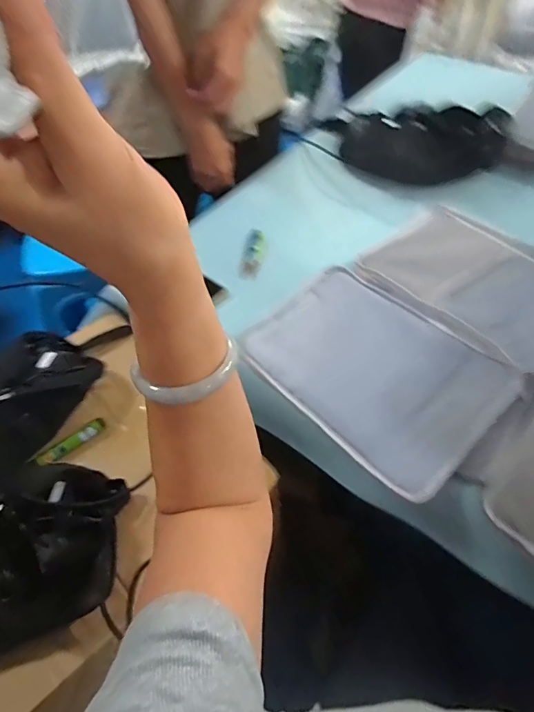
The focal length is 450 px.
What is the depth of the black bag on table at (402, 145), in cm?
97.1
